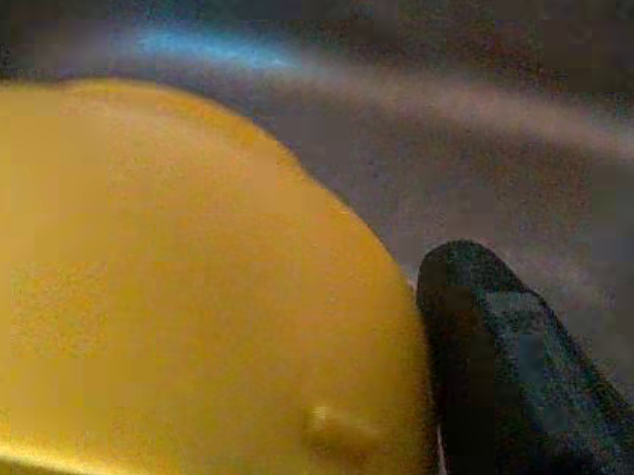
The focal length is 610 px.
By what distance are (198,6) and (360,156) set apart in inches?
3.66

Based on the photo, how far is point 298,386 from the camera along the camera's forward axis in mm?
61

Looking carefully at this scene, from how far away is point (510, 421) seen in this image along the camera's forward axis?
6.2 centimetres

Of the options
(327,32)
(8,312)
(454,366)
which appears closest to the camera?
(8,312)

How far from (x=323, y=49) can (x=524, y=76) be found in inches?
3.20

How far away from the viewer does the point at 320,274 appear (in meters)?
0.07

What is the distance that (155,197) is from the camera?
64 millimetres

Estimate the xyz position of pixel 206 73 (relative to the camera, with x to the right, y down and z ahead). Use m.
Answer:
(-0.048, -0.071, 0.261)

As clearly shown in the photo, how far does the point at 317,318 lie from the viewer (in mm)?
66

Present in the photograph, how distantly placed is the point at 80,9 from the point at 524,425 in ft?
0.80

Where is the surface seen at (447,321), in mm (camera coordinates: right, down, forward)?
(17, 11, 81)

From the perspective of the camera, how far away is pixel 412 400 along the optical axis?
7.1cm

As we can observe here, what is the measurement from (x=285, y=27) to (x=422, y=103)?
0.218ft

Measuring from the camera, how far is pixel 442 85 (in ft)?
0.83

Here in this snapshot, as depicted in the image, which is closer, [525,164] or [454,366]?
[454,366]

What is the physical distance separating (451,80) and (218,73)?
3.89 inches

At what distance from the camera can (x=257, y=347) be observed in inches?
2.39

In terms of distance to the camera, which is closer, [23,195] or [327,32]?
[23,195]

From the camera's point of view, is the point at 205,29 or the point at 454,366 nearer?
the point at 454,366

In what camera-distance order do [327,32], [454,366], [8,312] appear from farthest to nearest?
[327,32]
[454,366]
[8,312]

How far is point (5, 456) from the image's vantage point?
5.2 centimetres

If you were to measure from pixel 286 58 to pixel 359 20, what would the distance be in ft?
0.12

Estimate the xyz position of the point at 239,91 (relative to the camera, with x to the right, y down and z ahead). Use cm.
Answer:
(-3.4, -6.4, 26.5)
